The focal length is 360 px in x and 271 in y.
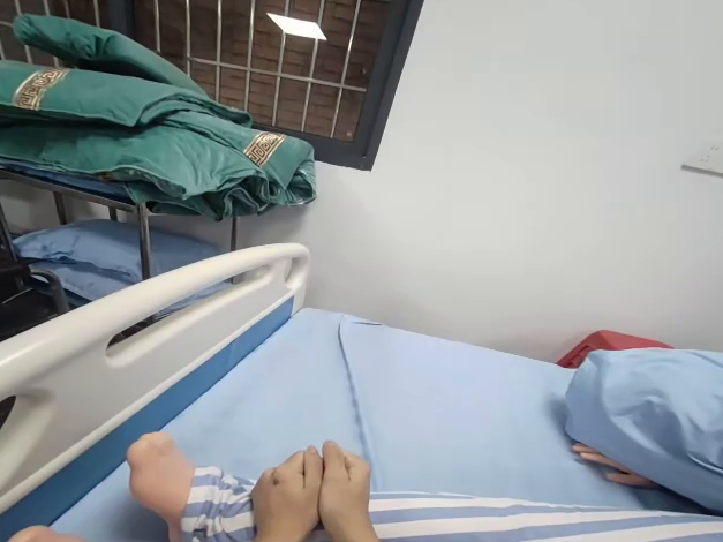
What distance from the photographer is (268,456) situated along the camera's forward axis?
1.501 feet

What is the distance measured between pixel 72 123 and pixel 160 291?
823 millimetres

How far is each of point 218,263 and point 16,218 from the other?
2048 millimetres

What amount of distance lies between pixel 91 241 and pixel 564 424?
1.610 metres

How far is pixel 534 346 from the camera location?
1.398m

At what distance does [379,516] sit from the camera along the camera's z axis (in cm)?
33.9

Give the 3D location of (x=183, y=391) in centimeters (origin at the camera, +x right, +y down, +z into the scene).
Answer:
(-25.2, 22.6, 47.5)

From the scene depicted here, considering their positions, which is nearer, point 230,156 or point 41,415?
point 41,415

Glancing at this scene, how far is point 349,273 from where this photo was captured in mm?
1370

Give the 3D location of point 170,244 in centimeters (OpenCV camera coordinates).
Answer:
(-74.4, -12.9, 144.5)

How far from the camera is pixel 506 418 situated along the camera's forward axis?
0.664m

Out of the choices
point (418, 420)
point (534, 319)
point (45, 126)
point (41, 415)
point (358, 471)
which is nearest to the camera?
point (41, 415)

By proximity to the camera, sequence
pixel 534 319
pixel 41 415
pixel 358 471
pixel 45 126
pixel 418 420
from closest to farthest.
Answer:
pixel 41 415 < pixel 358 471 < pixel 418 420 < pixel 45 126 < pixel 534 319

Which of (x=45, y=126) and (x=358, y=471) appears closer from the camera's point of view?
(x=358, y=471)

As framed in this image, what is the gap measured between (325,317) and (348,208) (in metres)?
0.617

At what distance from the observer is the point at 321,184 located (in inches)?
54.25

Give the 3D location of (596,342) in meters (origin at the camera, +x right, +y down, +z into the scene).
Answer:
(0.952, 0.383, 1.402)

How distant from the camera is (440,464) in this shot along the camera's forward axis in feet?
1.673

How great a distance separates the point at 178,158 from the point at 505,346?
4.367 feet

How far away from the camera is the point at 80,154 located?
92.3 centimetres

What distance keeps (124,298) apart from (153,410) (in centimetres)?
21.7

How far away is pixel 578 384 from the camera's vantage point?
2.203ft
